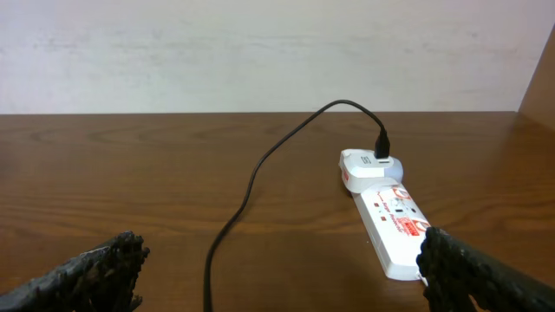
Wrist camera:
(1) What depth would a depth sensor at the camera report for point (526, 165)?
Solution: 17.3 in
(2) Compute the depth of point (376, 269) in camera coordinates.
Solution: 10.8 in
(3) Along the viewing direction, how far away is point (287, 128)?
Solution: 21.2 in
